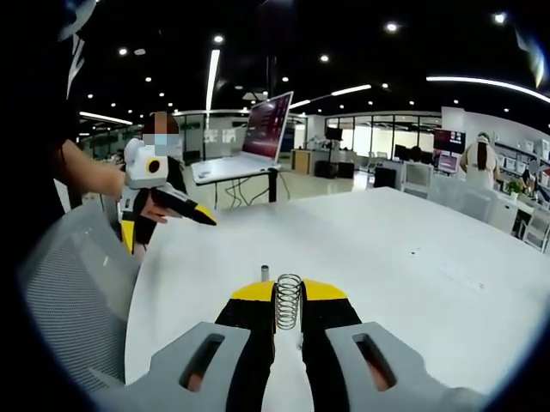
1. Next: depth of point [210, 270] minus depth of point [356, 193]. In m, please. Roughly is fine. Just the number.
-0.57
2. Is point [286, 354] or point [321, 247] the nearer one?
point [286, 354]
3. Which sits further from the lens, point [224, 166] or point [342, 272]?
point [224, 166]
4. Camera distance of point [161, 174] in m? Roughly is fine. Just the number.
0.26
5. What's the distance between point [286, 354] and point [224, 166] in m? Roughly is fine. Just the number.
0.58
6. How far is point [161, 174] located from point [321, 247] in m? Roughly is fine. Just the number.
0.36
